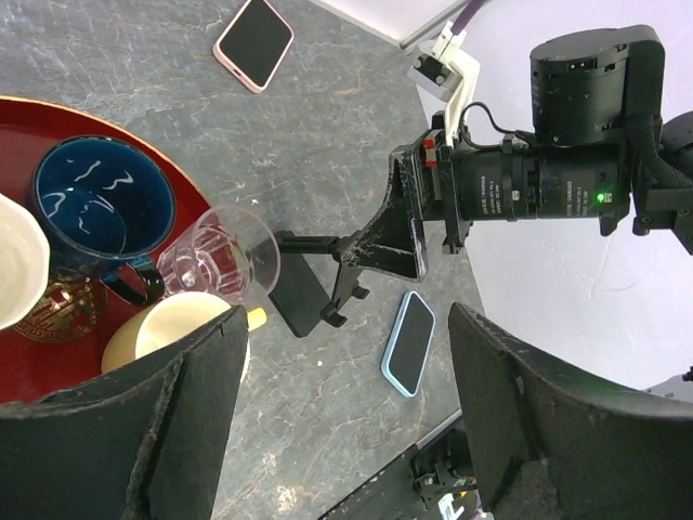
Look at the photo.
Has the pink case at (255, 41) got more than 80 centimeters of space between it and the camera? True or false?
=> false
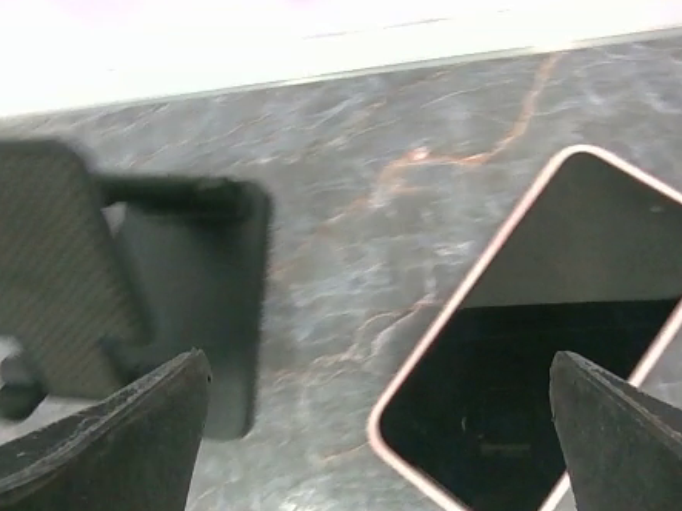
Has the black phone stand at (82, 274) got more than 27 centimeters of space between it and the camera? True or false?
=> false
